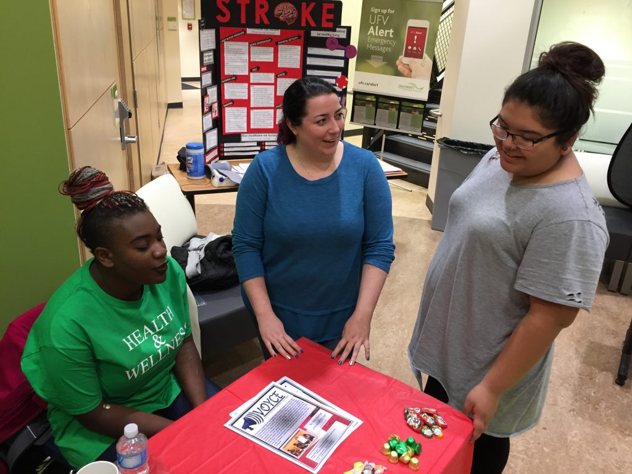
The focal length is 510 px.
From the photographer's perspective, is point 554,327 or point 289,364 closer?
point 554,327

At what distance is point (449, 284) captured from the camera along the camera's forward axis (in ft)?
4.74

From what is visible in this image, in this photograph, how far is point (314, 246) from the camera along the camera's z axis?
1.54m

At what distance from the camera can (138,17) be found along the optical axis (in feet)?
13.0

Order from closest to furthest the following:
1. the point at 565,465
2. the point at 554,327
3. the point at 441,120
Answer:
the point at 554,327 → the point at 565,465 → the point at 441,120

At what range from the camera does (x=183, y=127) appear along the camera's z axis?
7.89 metres

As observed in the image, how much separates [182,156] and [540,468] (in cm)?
258

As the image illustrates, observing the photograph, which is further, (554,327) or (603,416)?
(603,416)

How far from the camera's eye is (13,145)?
1.64 m

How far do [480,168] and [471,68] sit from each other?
2.88 meters

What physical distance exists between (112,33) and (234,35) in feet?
2.26

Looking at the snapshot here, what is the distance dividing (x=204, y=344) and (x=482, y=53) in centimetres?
309

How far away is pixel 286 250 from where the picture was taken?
5.15 feet

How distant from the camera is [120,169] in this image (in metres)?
2.79

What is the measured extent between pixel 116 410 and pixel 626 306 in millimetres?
3454

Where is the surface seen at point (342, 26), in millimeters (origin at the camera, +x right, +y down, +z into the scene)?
(168, -1346, 3248)

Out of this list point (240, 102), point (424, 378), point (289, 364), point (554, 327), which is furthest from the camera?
point (240, 102)

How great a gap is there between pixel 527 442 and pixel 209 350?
5.03 ft

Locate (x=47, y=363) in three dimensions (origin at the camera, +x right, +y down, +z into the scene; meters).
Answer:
(-0.69, 0.33, 1.31)

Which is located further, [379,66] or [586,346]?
[379,66]

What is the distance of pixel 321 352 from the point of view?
1512 mm

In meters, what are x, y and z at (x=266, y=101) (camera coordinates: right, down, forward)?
(-0.32, -0.87, 3.26)

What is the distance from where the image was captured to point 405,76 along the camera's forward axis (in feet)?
15.6
